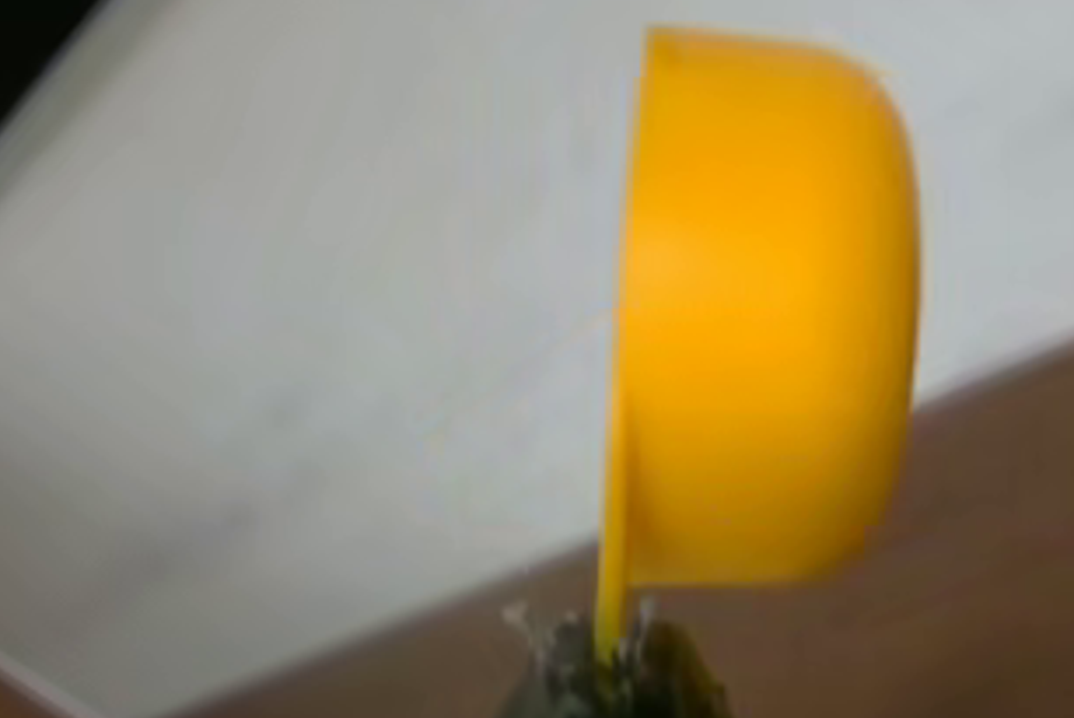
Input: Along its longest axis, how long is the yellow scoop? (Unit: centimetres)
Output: 5.0 centimeters
